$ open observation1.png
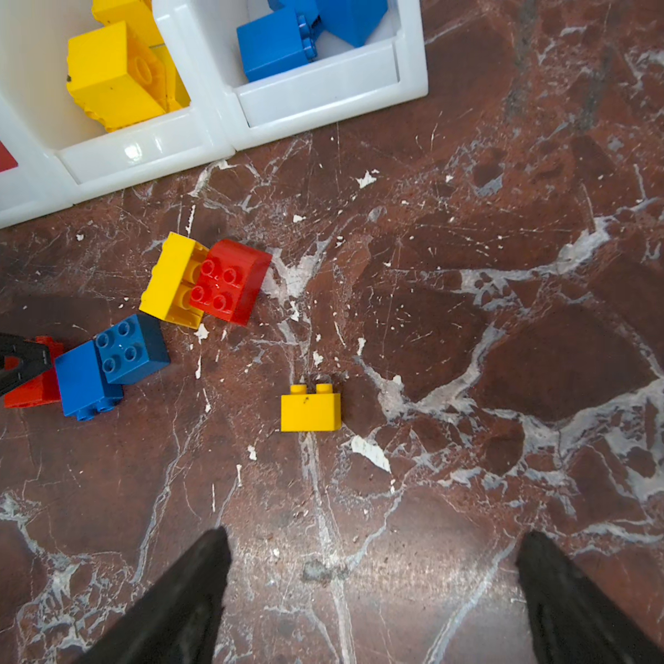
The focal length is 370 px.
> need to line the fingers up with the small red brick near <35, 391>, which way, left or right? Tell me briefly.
From what I can see, left.
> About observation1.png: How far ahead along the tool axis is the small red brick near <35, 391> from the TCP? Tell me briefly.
Roughly 14.5 centimeters ahead of the tips.
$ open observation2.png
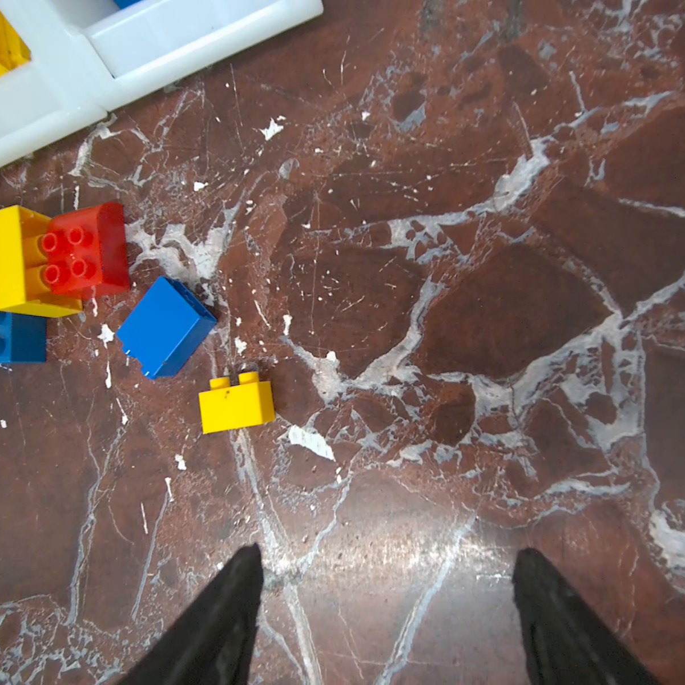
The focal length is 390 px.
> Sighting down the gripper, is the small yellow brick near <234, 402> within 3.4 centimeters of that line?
no
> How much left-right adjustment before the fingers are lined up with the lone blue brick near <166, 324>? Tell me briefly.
About 10.9 centimeters to the left, I think.
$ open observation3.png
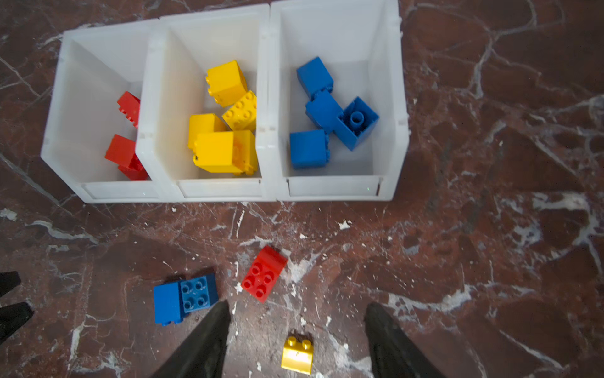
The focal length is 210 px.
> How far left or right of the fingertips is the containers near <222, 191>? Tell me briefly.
Estimate: 7.7 centimeters to the left.
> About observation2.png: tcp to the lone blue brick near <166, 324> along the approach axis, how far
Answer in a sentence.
That'd be 11.9 centimeters.
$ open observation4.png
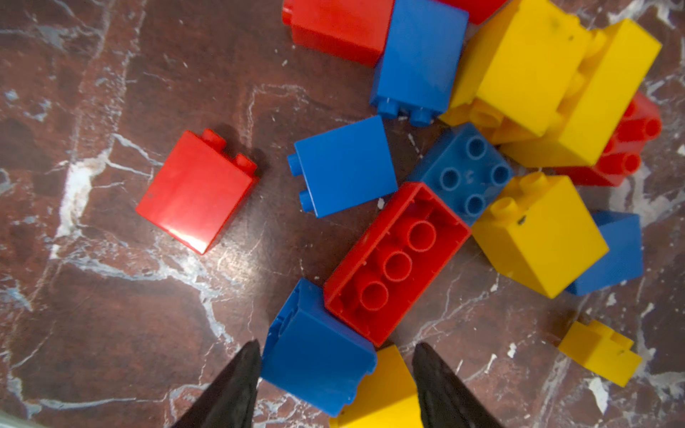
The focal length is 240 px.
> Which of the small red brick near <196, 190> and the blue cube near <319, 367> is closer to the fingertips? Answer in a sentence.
Pretty sure it's the blue cube.
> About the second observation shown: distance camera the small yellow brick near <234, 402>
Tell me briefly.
18.9 centimeters or so.
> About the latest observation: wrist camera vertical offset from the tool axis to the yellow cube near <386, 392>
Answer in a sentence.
It's 3.1 centimeters down.
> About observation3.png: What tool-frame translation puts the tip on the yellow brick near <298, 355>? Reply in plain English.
To get to the yellow brick near <298, 355>: 0.5 centimeters to the right, 15.5 centimeters down and 6.3 centimeters forward.
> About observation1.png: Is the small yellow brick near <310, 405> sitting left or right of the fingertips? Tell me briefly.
left
